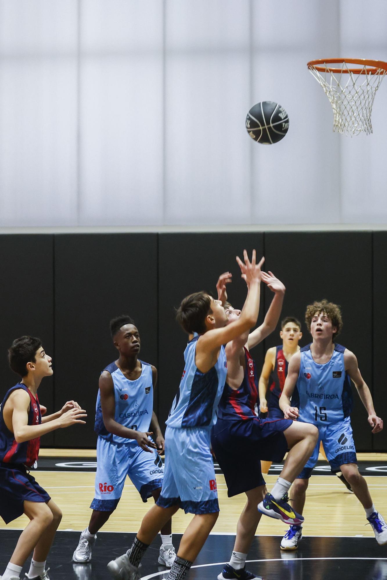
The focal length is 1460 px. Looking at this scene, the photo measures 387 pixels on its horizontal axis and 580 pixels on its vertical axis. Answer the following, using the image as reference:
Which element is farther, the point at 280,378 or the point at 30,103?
the point at 30,103

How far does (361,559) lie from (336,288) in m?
9.31

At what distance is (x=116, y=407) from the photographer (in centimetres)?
937

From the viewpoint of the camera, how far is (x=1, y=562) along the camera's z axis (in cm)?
866

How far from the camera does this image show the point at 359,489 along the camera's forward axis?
9281 millimetres

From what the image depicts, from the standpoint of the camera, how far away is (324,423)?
987cm

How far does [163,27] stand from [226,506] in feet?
28.3

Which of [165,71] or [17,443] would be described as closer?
[17,443]

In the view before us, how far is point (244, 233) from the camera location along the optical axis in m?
18.2

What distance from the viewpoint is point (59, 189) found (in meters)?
19.3

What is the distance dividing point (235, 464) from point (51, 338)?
10.9 m

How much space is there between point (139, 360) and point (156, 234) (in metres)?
8.57

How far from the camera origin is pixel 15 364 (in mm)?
7887

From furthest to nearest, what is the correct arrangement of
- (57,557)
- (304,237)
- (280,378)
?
(304,237) → (280,378) → (57,557)

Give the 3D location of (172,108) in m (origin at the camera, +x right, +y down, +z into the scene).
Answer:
(-0.27, -2.39, 19.14)

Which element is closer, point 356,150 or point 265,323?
point 265,323

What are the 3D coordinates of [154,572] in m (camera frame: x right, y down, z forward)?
(-0.22, 1.63, 8.40)

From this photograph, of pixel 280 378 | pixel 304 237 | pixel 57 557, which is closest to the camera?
pixel 57 557

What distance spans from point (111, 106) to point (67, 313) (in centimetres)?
285

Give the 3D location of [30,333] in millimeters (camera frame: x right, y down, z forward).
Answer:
(-2094, 556, 18656)

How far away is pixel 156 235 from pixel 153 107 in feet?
6.32

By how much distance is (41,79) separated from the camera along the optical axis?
1952 centimetres

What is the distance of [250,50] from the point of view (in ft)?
61.9
